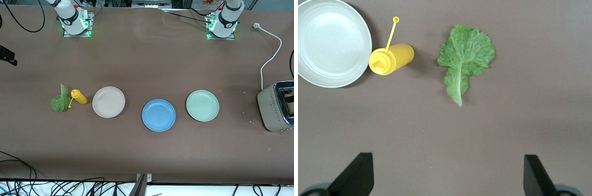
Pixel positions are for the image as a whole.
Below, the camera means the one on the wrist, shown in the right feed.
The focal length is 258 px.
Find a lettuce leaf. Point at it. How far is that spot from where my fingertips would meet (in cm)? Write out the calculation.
Where the fingertips would meet: at (451, 160), depth ≈ 16.4 cm
Lettuce leaf: at (465, 59), depth ≈ 55.9 cm
Forward = object depth - fingertip depth = 55.9 - 16.4 = 39.5 cm
Right of the fingertips ≈ 0.5 cm
Down from the fingertips ≈ -7.6 cm
Total distance = √(forward² + right² + down²) = √(39.5² + 0.5² + (-7.6)²) = 40.2 cm
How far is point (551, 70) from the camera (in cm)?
58.3
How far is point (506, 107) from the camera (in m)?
0.601
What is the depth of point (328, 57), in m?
0.585
